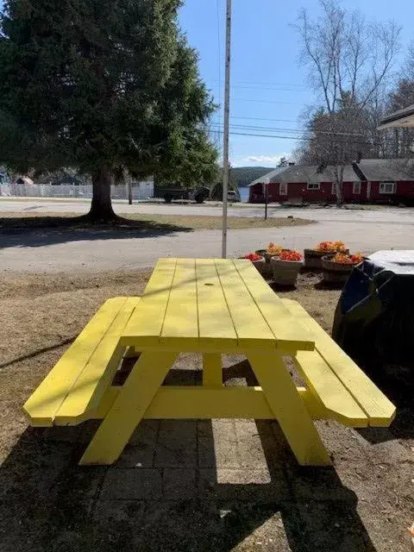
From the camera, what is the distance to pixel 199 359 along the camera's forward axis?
4.10 metres

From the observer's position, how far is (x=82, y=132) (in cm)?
1612

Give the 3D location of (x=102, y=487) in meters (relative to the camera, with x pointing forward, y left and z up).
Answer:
(2.32, 0.53, -1.08)

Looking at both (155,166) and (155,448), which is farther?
(155,166)

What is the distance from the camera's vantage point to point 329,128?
152 ft

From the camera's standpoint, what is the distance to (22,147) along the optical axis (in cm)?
1591

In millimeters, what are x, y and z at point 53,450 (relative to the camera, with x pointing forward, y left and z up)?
(2664, 898, -1019)

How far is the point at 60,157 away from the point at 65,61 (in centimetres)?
342

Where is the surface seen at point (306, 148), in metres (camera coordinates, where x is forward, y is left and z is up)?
(63.66, -13.89, 17.74)

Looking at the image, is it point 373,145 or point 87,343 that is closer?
point 87,343

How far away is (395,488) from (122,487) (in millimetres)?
1412

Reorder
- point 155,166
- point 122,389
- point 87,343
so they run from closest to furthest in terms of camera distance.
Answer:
point 122,389 < point 87,343 < point 155,166

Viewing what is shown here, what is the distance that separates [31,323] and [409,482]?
3897 millimetres

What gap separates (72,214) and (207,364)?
2239 cm

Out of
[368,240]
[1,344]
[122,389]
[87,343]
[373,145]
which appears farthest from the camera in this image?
[373,145]

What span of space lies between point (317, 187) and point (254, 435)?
171 ft

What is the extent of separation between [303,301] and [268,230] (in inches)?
454

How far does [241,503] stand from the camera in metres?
2.24

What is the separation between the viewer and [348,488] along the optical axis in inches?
93.0

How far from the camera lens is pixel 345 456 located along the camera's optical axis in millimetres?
2648

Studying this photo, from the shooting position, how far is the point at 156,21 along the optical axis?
53.6 ft

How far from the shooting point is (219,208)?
1411 inches
